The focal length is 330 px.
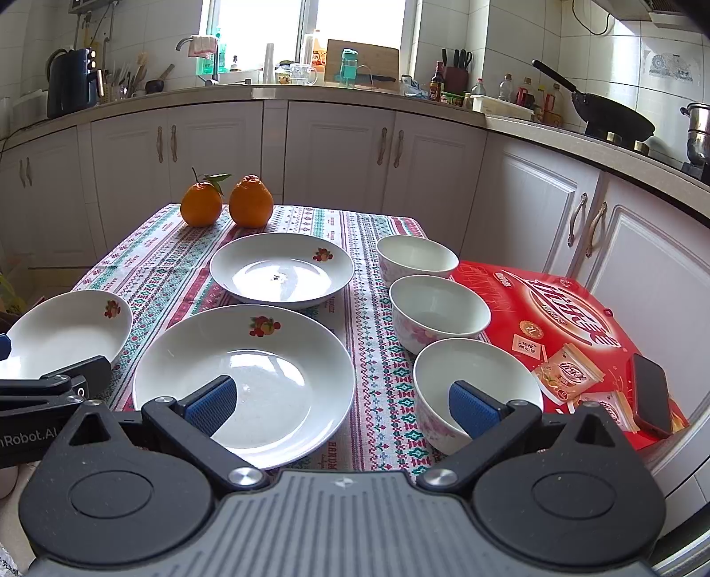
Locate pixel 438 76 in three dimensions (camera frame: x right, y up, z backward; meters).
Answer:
(0.456, 1.103, -1.273)

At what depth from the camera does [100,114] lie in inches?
34.19

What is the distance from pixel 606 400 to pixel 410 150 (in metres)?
1.070

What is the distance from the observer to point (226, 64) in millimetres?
1278

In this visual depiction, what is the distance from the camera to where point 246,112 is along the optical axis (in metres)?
0.994

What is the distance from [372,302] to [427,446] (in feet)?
0.690

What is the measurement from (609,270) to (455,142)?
77.7cm

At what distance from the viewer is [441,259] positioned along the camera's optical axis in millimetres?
451

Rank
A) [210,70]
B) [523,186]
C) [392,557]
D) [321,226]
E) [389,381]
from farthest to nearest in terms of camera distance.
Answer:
[210,70], [523,186], [321,226], [389,381], [392,557]

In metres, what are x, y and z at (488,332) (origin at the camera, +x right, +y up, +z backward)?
(0.189, -0.036, -0.404)

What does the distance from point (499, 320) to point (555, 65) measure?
161.0cm

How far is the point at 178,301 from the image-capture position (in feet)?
1.210

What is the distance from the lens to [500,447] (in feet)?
0.212

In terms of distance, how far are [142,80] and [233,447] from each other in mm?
1842

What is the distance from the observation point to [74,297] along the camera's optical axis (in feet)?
0.984

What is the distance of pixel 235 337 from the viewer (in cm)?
31.3

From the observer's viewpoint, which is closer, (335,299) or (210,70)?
(335,299)

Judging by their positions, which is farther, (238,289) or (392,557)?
(238,289)

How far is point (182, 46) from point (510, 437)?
1.690 meters

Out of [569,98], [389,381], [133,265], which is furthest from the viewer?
[569,98]

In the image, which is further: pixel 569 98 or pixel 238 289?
pixel 569 98

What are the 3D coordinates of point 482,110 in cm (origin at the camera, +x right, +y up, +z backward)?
(53.5, 75.2, -104.0)

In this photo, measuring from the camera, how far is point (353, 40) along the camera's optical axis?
1293 mm
